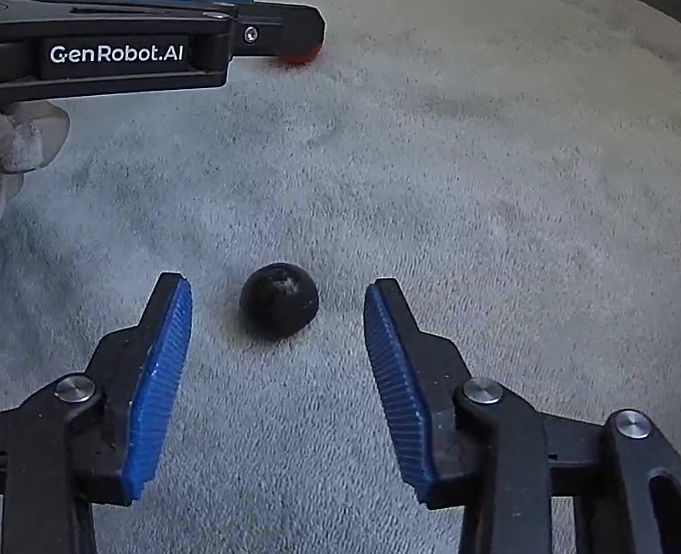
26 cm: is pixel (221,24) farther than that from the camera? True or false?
False.
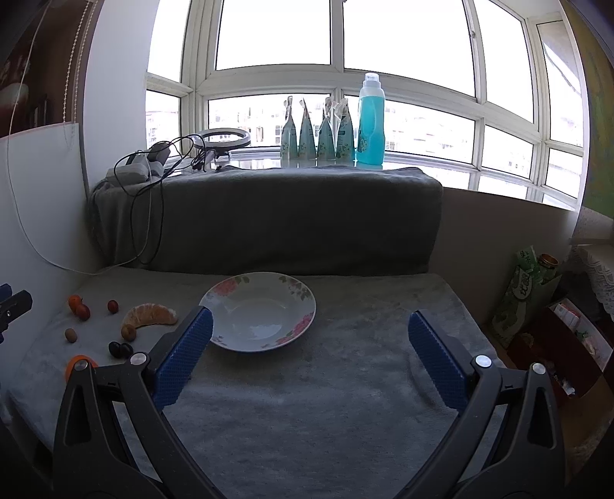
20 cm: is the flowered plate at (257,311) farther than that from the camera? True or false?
True.
